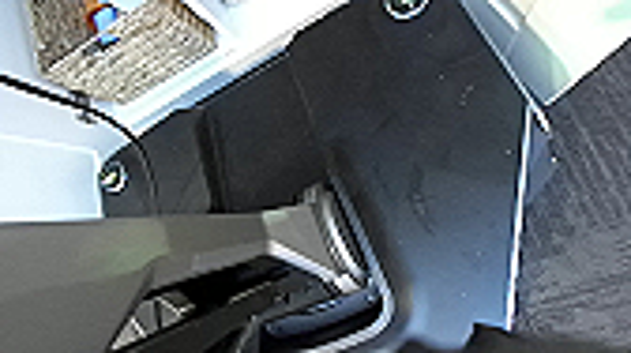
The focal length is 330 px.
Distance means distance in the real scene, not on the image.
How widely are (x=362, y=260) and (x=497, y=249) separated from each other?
0.461 feet

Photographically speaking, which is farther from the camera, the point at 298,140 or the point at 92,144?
the point at 92,144

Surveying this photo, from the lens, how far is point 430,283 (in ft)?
1.18

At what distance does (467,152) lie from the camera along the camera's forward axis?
0.37 m

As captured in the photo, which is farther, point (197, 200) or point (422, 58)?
point (197, 200)

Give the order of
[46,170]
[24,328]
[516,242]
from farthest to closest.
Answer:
[46,170], [516,242], [24,328]

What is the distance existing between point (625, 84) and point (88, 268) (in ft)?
2.59

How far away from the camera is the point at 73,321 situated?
0.343 ft

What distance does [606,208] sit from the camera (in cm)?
55.3

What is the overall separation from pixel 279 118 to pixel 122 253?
40.7 centimetres

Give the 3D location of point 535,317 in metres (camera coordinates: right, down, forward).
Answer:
(0.407, 0.245, 0.578)

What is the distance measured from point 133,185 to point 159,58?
0.32 meters

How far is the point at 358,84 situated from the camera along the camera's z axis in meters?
0.44

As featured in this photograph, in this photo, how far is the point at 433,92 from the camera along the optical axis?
0.40m

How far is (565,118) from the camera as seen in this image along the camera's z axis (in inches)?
22.95

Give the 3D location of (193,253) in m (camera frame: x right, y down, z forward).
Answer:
(-0.059, 0.038, 0.170)

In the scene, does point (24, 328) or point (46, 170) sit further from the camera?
point (46, 170)

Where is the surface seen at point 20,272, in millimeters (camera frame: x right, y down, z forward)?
(-87, 28, 99)

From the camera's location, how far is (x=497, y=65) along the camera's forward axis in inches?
14.75

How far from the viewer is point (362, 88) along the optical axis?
434 mm

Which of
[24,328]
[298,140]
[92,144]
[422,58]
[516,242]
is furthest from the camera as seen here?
[92,144]

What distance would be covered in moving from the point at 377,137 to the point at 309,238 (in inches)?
7.18

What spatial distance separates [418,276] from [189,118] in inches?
16.66
